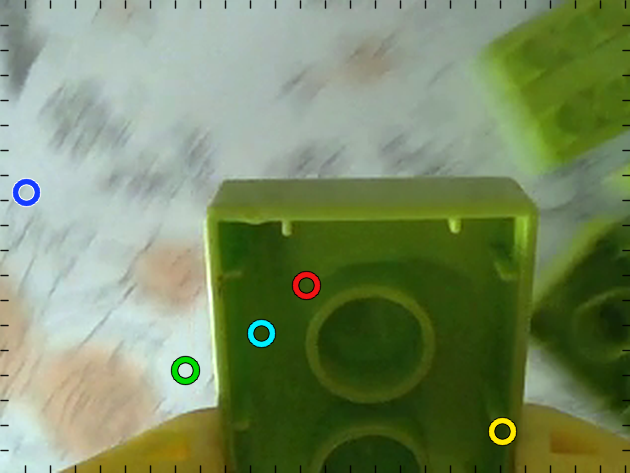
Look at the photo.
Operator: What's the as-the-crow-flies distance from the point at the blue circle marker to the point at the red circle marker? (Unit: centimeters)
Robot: Approx. 13.7 centimetres.
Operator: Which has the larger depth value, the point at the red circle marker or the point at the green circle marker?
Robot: The point at the green circle marker.
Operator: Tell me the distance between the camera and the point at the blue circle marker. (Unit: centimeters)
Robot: Approx. 19.7 centimetres.
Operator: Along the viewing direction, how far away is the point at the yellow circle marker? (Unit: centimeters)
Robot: Approx. 8.2 centimetres.
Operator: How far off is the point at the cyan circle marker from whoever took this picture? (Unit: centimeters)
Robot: Approx. 8.3 centimetres.
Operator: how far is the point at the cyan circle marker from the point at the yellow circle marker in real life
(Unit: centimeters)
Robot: Approx. 2.7 centimetres.
